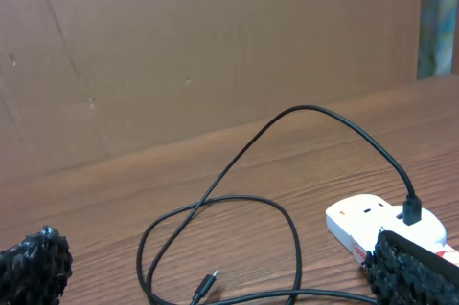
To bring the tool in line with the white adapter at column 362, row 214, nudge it right.
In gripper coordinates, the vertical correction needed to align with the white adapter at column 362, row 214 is 13.4 centimeters down.
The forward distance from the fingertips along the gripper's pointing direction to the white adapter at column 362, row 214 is 17.7 centimeters.
